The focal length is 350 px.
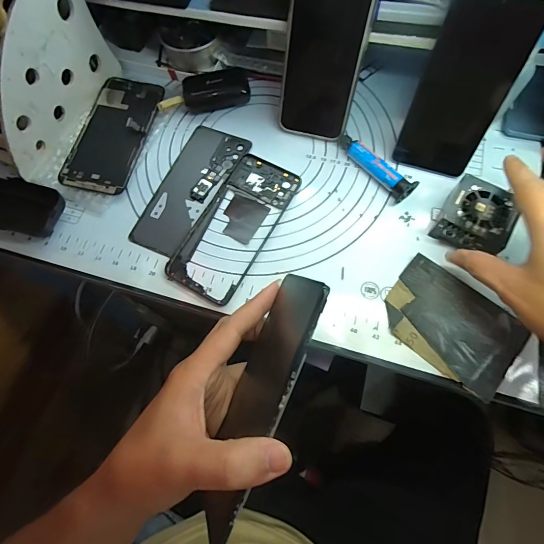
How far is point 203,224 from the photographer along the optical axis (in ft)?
1.18

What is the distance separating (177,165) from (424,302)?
290 mm

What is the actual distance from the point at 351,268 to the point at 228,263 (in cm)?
11.9

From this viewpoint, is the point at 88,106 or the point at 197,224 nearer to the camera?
the point at 197,224

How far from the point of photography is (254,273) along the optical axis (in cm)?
34.2

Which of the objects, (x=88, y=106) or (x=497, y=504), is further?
(x=497, y=504)

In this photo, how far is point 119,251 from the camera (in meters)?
0.35

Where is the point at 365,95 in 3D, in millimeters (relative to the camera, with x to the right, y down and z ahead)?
(111, -210, 404)

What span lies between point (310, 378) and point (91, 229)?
54.8 cm

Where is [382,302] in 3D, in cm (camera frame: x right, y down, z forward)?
(10.1, 2.7, 33.0)

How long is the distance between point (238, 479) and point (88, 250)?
0.888 feet

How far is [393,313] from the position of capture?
0.33 meters

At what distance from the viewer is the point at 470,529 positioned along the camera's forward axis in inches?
21.10

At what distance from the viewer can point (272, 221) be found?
1.178ft

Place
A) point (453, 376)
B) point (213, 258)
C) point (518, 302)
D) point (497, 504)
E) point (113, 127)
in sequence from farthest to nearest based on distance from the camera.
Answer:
point (497, 504), point (113, 127), point (213, 258), point (453, 376), point (518, 302)

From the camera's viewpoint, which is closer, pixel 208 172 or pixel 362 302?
pixel 362 302

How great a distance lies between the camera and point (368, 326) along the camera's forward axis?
32.5cm

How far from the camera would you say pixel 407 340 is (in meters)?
0.32

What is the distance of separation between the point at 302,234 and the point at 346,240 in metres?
0.04

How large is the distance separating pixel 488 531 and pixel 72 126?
3.819 feet

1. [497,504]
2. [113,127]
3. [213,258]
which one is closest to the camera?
[213,258]

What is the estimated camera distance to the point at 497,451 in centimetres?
71.0

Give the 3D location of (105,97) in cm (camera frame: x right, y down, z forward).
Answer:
(-20.5, -21.6, 41.5)
